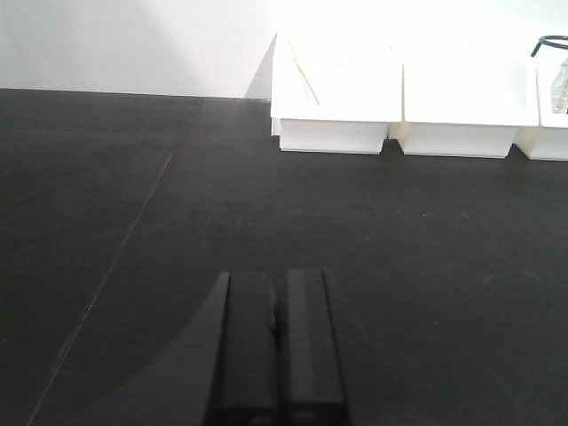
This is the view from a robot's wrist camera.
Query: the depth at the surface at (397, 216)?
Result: ~434 millimeters
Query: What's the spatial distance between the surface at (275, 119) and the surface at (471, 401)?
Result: ~410 millimeters
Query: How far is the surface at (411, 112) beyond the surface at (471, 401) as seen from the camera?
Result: ~247 millimeters
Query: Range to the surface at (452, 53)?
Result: ~682 millimeters
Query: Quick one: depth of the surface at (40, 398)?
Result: ~258 millimeters
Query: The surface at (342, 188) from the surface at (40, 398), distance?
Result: ~328 millimeters
